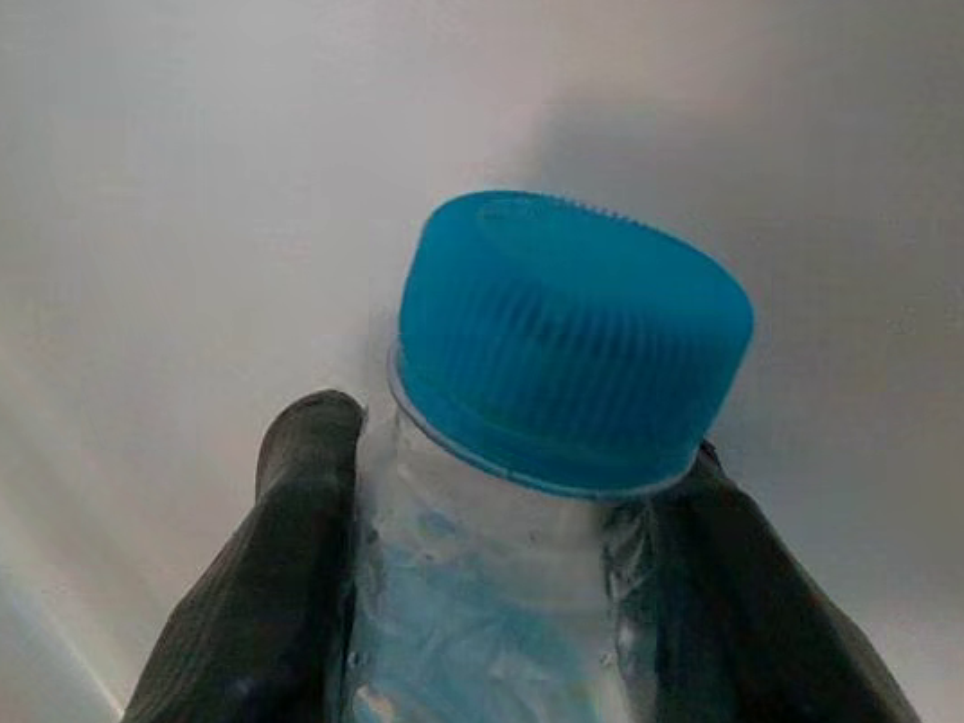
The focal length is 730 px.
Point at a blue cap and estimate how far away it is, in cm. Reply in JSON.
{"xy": [572, 348], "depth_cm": 6.3}
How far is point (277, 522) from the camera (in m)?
0.066
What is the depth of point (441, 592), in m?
0.072
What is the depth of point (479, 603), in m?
0.072
